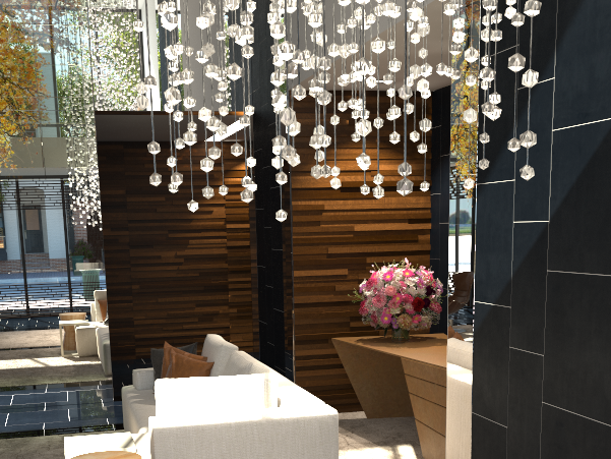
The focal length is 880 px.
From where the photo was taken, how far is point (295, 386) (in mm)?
5533

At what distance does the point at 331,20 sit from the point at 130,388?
317cm

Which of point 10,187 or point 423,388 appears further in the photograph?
point 10,187

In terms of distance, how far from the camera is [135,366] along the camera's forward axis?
10.9 meters

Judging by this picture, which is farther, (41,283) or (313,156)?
(41,283)

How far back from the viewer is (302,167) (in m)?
7.75

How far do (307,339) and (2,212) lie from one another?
3.15 metres

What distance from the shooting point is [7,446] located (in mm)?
6806

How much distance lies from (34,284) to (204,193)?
5767 mm

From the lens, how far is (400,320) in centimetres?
692

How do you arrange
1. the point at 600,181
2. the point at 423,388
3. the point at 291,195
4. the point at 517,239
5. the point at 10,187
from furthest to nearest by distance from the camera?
the point at 10,187, the point at 291,195, the point at 423,388, the point at 517,239, the point at 600,181

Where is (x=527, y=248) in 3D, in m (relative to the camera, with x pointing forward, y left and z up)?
(3.89, -0.96, -0.09)

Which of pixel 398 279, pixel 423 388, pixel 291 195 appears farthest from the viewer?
pixel 291 195

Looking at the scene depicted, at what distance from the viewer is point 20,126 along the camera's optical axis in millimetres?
7573

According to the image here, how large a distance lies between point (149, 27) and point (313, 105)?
2.01 meters

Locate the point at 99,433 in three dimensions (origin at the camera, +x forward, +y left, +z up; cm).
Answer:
(722, 175, -170)

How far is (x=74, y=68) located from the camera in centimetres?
770

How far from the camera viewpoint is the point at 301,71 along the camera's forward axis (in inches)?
288

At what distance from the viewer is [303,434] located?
15.4 feet

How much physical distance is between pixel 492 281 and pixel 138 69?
5462 mm

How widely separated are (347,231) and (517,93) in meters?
3.95

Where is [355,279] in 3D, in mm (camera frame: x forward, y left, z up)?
(7893, -443, -448)

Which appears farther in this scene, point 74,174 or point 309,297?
point 74,174
